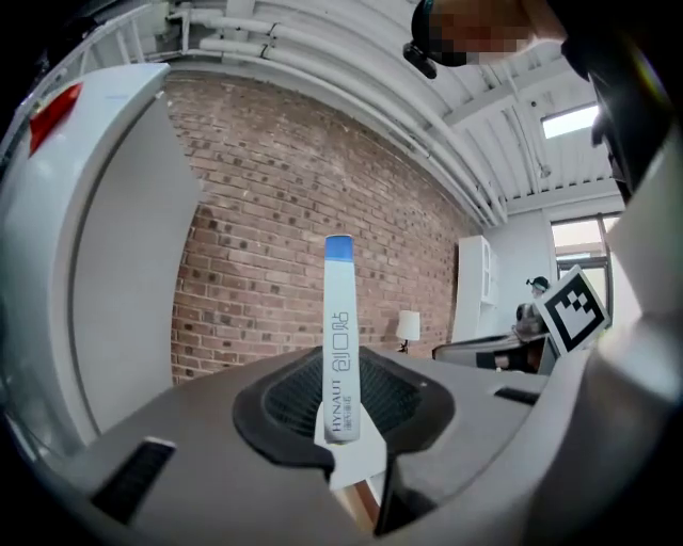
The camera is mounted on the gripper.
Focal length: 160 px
Which is the closer of the two, the spot at <437, 133> or the small box at <337, 331>?
the small box at <337, 331>
Between the spot at <424, 187> and the spot at <288, 319>, what's the distance?
163.4 cm
